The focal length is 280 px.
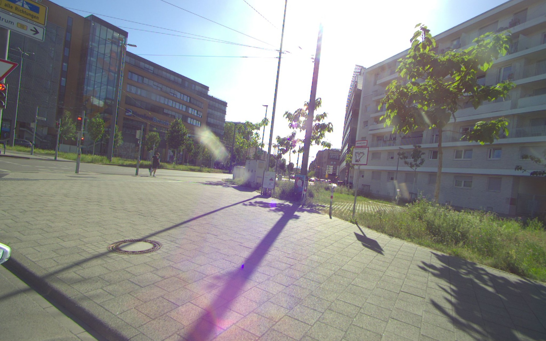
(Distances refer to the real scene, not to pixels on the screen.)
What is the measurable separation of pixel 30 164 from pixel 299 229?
20.2 m

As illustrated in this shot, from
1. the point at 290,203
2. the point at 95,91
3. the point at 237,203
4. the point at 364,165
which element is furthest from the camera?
the point at 95,91

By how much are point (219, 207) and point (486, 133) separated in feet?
25.7

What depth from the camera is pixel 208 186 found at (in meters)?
16.7

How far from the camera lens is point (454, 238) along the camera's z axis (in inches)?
289

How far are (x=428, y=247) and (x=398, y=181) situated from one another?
125 feet

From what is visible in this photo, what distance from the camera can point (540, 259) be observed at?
6.34 meters

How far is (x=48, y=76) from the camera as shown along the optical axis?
54026 millimetres

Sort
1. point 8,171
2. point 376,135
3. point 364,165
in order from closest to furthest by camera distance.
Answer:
point 364,165
point 8,171
point 376,135

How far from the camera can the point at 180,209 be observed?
7.80 metres

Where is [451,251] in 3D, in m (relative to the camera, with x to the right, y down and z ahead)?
(4.01, 1.59, 6.35)

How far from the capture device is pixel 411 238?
755cm

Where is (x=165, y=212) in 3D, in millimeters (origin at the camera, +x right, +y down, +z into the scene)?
(-2806, 850, 7258)

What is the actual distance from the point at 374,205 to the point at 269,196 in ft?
23.1

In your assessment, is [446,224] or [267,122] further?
[267,122]

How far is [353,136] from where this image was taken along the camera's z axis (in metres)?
56.1

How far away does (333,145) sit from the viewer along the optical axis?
56.4 ft

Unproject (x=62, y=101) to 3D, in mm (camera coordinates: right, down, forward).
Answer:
(-46030, -16002, 61123)

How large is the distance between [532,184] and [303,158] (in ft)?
95.6

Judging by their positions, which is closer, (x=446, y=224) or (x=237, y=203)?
(x=446, y=224)

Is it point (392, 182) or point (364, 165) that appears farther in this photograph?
point (392, 182)

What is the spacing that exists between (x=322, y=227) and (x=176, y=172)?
2788cm

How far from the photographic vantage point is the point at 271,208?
33.1ft
